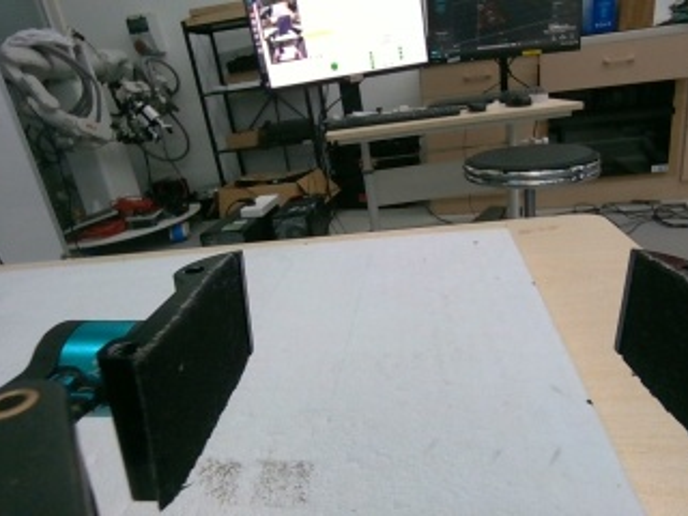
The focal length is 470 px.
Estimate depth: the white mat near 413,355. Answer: approximately 0.26 m
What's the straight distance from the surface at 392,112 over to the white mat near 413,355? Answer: approximately 1.58 m
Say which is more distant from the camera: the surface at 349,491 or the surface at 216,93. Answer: the surface at 216,93
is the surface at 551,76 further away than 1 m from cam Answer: yes
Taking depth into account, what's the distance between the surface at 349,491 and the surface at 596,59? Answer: approximately 2.55 m
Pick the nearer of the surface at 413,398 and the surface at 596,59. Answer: the surface at 413,398
